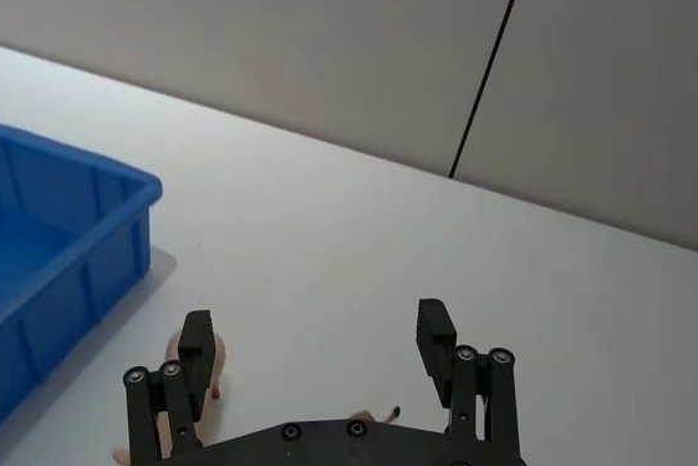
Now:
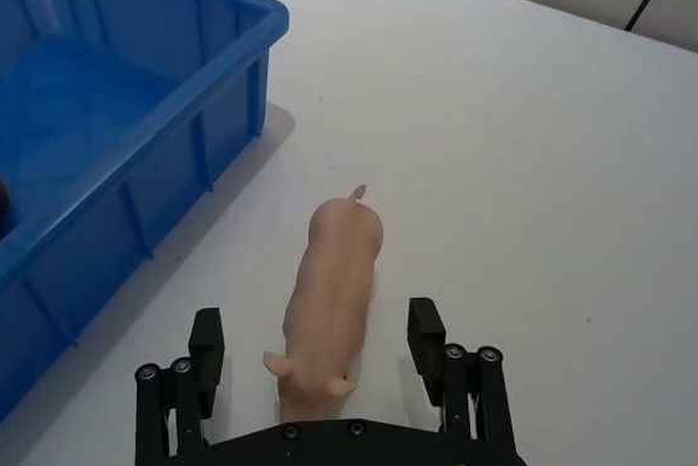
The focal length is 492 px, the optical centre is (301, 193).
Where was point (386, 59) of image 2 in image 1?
[257, 208]
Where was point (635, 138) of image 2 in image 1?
[447, 261]
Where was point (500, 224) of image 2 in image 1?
[336, 336]
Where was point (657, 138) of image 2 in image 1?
[464, 259]
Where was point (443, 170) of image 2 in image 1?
[295, 295]
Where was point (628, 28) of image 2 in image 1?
[451, 175]
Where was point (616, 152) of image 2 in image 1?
[432, 272]
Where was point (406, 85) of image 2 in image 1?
[271, 228]
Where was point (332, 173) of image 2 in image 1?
[204, 304]
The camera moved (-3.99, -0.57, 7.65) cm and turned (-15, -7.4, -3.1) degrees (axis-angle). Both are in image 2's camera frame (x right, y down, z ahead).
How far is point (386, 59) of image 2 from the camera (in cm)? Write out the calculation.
Same point in image 1: (257, 208)
Lens distortion: small
Corrected for the turn = (257, 208) rotated by (15, 7.4, 3.1) degrees = (323, 76)
Parallax in x = 323 - 386 = -63 px
Pixels from centre = 323 - 301 = 22 px
Depth = (focal length * move right - pixels from centre * move ahead) / parallax = (492 * (-3.99) - 22 * 7.65) / (-63) = (-1963.08 - 168.3) / (-63) = -2131.38 / (-63) = 33.8 cm
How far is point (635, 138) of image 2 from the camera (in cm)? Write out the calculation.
Same point in image 1: (447, 261)
Lens distortion: small
Corrected for the turn = (447, 261) rotated by (15, 7.4, 3.1) degrees = (518, 141)
Parallax in x = 518 - 635 = -117 px
Pixels from centre = 518 - 301 = 217 px
Depth = (focal length * move right - pixels from centre * move ahead) / parallax = (492 * (-3.99) - 217 * 7.65) / (-117) = (-1963.08 - 1660.05) / (-117) = -3623.13 / (-117) = 31.0 cm
